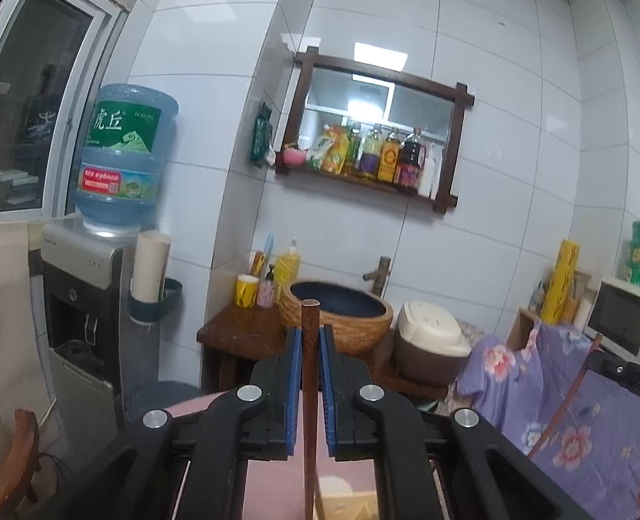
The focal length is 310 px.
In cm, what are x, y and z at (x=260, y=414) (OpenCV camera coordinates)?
(-1.5, 4.0, 7.1)

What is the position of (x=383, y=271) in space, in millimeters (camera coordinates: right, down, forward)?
(248, 47, 1172)

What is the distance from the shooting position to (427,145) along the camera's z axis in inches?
43.11

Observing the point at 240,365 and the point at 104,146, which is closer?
the point at 104,146

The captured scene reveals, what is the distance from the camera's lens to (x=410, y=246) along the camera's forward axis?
123.6 cm

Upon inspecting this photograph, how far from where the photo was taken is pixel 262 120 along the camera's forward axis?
910 millimetres

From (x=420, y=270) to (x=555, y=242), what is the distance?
0.748 m

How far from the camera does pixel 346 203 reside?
122.3cm

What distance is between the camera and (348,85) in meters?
1.139

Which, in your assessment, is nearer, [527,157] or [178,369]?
[178,369]

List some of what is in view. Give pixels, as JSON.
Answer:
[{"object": "water bottle", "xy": [122, 162]}, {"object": "upright dark wooden chopstick", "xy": [308, 420]}]

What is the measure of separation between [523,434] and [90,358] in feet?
4.859

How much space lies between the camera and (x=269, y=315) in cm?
110.8

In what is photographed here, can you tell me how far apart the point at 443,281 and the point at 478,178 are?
0.473 metres

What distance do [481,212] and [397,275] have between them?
1.533 feet

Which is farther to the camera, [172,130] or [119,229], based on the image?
[172,130]

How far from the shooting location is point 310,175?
1.214 metres

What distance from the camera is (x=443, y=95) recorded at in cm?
108.4
